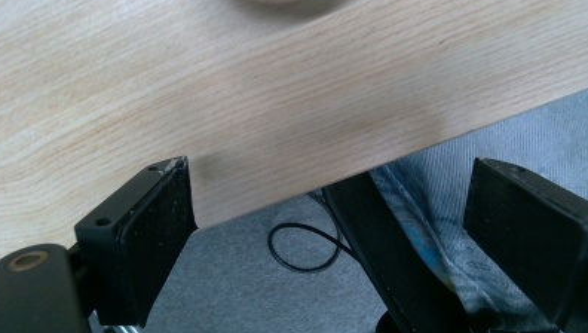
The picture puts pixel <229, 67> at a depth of 9.8 cm.
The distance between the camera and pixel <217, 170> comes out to 10.8 cm.
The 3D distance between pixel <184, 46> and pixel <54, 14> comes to 3.8 cm.
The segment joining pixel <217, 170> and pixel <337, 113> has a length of 4.4 cm.
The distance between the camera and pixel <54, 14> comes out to 9.4 cm.
